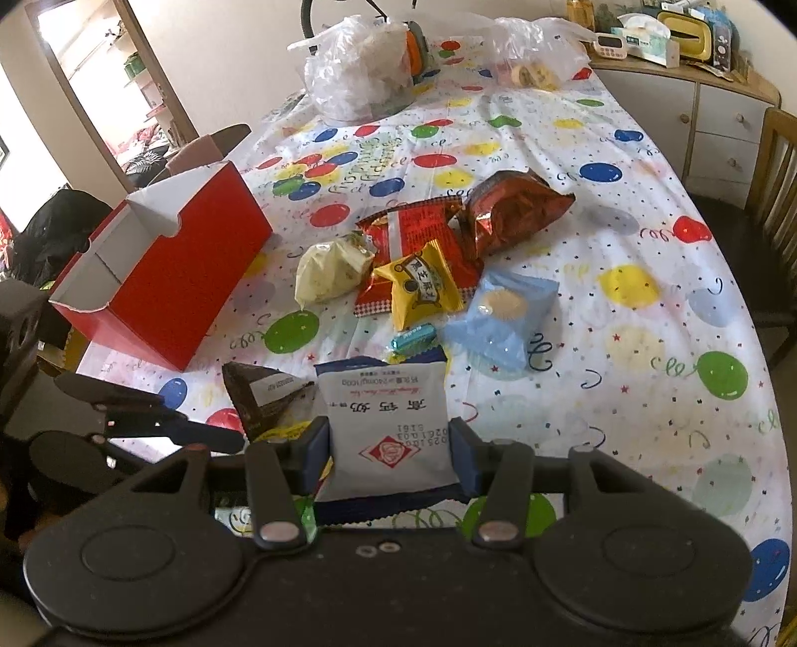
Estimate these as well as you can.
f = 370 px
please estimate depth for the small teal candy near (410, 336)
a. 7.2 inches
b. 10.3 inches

b.

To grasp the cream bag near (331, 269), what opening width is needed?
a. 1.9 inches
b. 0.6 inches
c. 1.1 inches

a.

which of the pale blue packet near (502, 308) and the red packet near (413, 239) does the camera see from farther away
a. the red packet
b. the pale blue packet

a.

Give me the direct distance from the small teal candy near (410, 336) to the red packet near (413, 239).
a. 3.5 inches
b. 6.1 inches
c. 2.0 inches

a.

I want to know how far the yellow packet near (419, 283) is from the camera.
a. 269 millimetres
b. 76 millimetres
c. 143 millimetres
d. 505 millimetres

a.

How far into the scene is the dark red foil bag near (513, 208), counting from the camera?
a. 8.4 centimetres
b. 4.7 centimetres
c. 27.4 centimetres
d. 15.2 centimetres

c.

